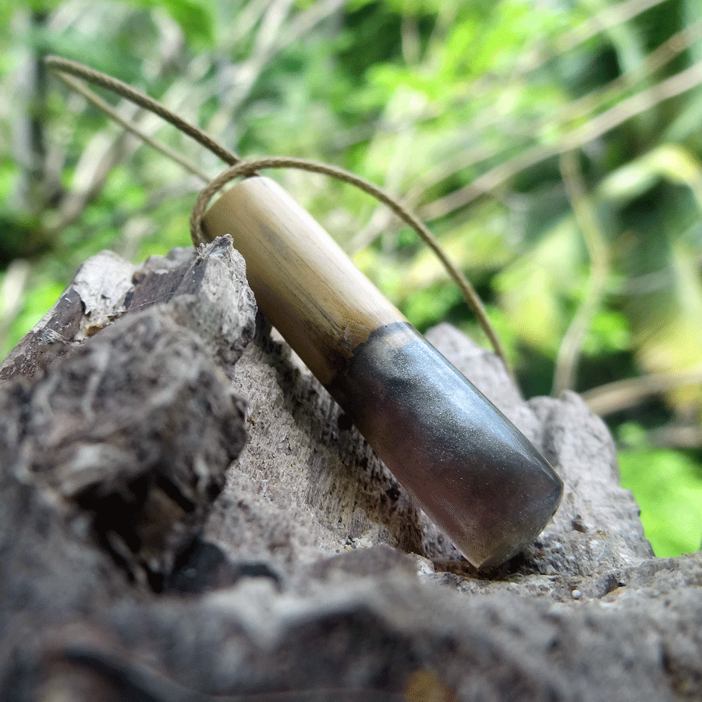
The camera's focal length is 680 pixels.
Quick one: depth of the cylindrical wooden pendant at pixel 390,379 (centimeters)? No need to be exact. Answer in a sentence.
The distance between the lens and the cylindrical wooden pendant at pixel 390,379 is 6 cm.
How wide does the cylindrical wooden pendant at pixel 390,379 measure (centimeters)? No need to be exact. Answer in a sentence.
A gripper closing on the cylindrical wooden pendant at pixel 390,379 needs an opening of about 1 cm.
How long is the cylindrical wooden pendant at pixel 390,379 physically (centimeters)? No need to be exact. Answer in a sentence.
The estimate for the length of the cylindrical wooden pendant at pixel 390,379 is 4 cm.
